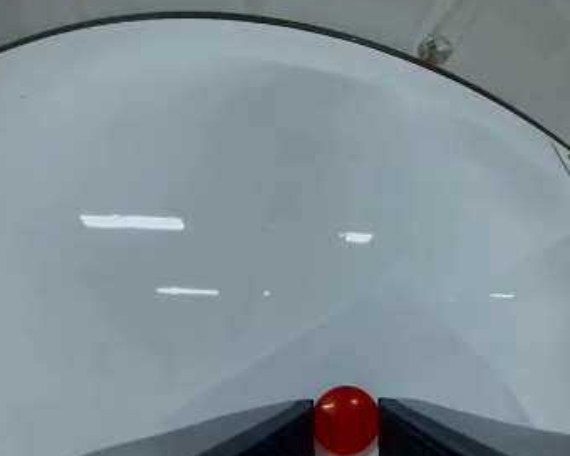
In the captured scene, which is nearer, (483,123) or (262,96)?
(262,96)

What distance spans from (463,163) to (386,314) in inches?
6.74

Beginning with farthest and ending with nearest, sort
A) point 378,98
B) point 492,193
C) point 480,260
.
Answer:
point 378,98 → point 492,193 → point 480,260

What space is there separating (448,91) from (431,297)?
284mm

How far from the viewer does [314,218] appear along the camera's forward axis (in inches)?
5.69

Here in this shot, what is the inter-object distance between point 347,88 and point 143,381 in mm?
257

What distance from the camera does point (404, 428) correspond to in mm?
67

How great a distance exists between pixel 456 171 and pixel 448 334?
0.474 feet

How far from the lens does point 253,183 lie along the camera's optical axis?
0.153 metres

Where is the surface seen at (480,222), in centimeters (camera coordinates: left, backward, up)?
(-15.1, -16.2, 1.0)

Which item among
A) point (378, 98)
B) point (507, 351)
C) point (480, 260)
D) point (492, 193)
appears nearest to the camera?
point (507, 351)

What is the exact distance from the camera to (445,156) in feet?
0.635

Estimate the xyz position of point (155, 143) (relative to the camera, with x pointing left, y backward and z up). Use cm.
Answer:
(8.4, -16.2, 5.5)

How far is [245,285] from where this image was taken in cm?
12.2

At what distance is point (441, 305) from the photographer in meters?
0.124

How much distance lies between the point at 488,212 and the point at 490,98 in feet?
0.897

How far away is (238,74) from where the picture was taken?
20.8 centimetres

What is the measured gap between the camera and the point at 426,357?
0.355 feet

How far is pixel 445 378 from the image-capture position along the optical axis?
4.04 inches

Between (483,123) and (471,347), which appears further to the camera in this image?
(483,123)

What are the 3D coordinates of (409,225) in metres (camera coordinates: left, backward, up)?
(-0.080, -0.150, 0.004)

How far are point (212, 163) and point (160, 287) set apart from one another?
7.7 centimetres

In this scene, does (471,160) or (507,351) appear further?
(471,160)
